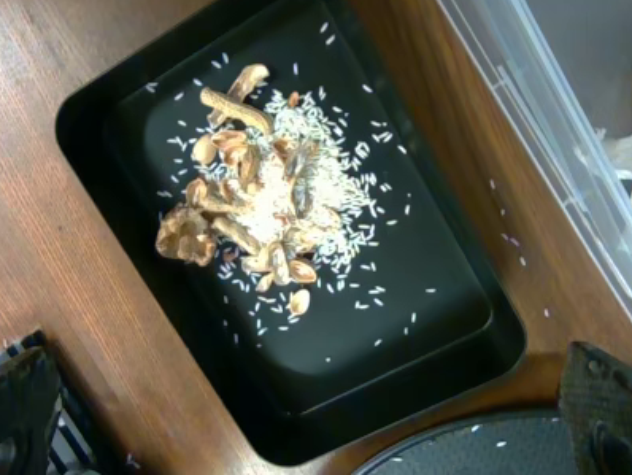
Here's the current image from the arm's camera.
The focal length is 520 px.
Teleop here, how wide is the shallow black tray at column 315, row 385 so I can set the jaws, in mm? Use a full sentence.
The estimated width of the shallow black tray at column 315, row 385 is 194 mm.
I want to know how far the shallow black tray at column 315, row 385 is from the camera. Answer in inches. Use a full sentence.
The camera sees the shallow black tray at column 315, row 385 at a depth of 14.3 in.
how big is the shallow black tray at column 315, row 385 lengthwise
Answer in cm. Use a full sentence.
A ruler laid along the shallow black tray at column 315, row 385 would read about 28.2 cm.
